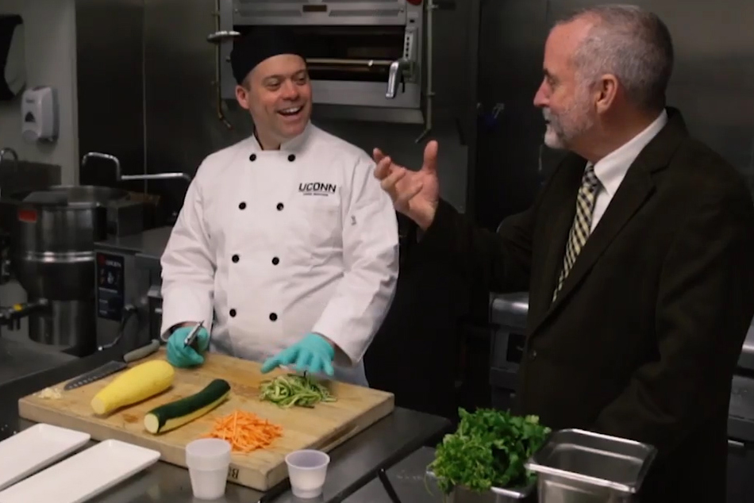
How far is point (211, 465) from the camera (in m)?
1.21
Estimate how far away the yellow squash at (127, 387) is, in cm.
148.7
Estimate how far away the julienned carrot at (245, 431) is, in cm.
135.4
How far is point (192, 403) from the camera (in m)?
1.40
